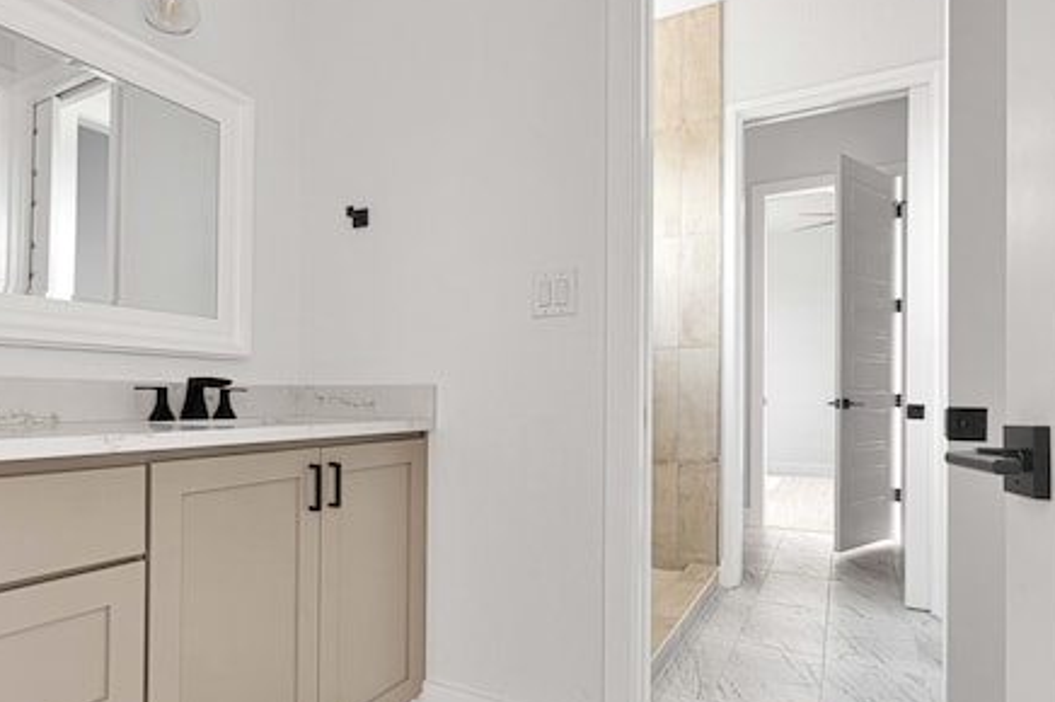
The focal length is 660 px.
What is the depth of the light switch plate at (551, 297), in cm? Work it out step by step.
Endpoints: (554, 271), (554, 317)
Physical size: about 12.2 cm
Apparent size = 317 - 271 = 46 px
Distance from the camera = focal length * physical size / apparent size = 660 * 12.2 / 46 = 175.0 cm
